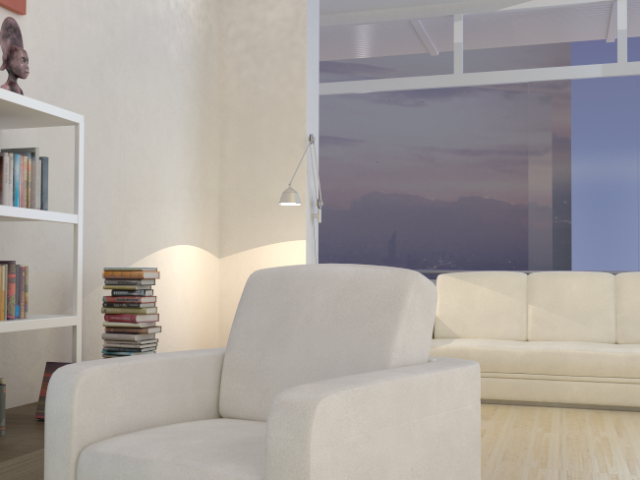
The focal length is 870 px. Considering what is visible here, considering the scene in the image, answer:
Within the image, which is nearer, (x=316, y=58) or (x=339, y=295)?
(x=339, y=295)

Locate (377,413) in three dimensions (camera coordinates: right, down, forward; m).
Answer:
(0.13, 0.40, 2.04)

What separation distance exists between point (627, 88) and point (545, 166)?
3.43ft

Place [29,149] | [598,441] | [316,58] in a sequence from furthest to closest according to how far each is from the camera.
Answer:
1. [316,58]
2. [598,441]
3. [29,149]

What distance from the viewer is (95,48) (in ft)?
16.4

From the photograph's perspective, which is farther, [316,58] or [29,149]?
[316,58]

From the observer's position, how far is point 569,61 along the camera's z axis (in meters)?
16.4

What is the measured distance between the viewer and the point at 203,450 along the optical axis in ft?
7.05

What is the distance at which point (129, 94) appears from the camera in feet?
17.7

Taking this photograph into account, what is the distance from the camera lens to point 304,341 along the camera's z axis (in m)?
2.57

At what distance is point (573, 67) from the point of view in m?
8.66

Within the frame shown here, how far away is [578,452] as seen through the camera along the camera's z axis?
415 cm

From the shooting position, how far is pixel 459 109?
14832mm

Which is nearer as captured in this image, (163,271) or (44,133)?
(44,133)

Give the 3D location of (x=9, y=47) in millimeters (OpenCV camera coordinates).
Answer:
(-1374, -851, 3787)

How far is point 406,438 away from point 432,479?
7.1 inches

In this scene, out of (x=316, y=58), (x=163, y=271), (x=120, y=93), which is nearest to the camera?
(x=120, y=93)

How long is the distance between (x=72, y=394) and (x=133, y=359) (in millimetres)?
243

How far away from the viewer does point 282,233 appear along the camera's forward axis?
21.9ft

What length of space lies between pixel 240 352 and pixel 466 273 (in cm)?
394

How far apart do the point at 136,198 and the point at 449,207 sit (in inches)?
386

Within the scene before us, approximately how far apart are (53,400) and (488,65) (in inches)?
560

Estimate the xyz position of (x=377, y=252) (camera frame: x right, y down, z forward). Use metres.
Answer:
(0.91, 0.20, 14.09)
